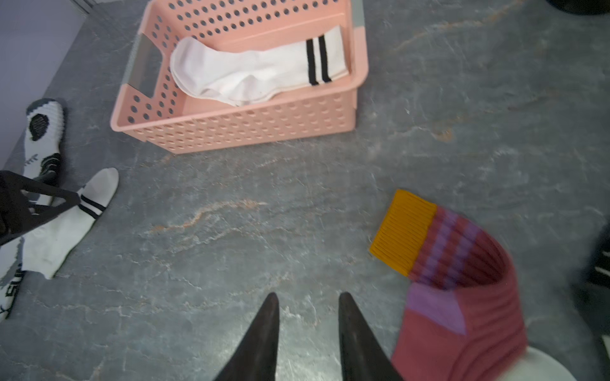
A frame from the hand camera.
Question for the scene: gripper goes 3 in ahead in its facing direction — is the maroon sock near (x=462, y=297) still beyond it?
no
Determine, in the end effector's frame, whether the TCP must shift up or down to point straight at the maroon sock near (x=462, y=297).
down
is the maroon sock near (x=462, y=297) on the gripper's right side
yes
